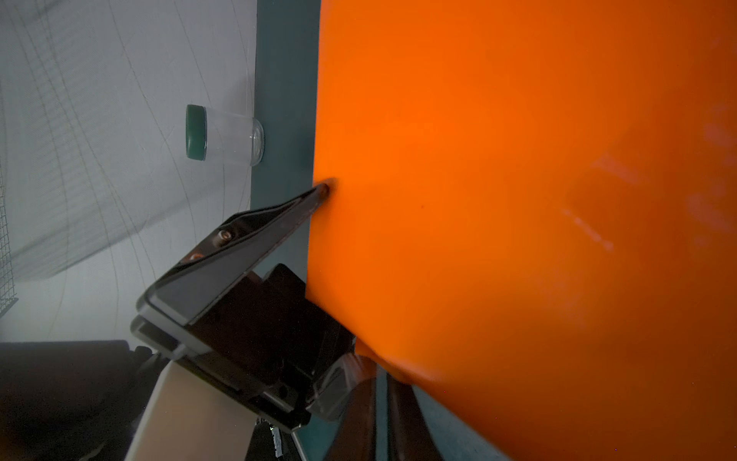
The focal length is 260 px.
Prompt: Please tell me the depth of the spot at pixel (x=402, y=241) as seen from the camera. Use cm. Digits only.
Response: 7.6

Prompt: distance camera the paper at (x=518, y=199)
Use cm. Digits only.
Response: 4.9

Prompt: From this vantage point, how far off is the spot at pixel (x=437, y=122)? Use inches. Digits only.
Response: 2.5

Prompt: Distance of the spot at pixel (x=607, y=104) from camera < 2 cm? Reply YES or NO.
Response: NO

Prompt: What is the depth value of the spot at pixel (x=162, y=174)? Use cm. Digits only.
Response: 49.7

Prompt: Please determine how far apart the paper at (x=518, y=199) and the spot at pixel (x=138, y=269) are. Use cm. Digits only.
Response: 67.9

